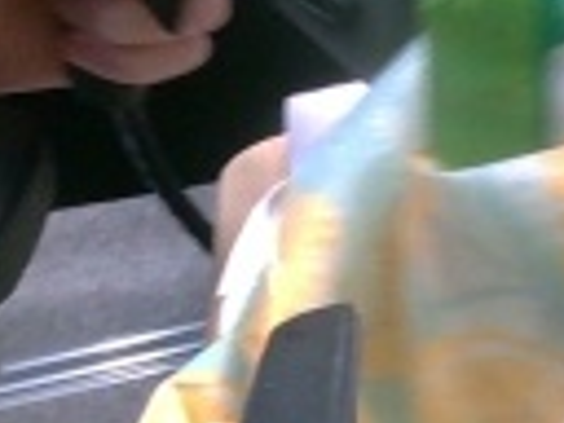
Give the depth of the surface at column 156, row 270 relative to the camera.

1507 mm

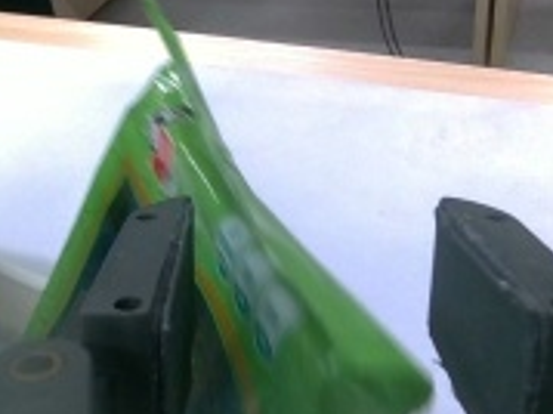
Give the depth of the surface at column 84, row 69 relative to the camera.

397 mm

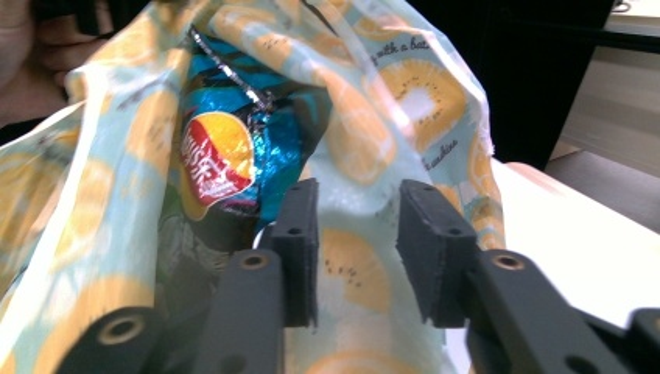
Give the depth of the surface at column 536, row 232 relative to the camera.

366 mm

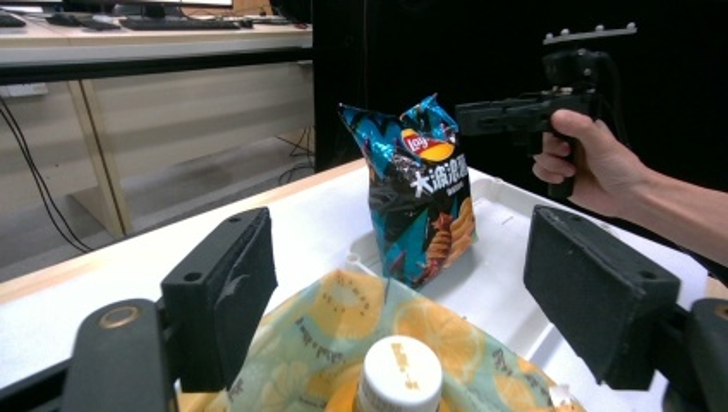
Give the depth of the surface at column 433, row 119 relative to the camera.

425 mm

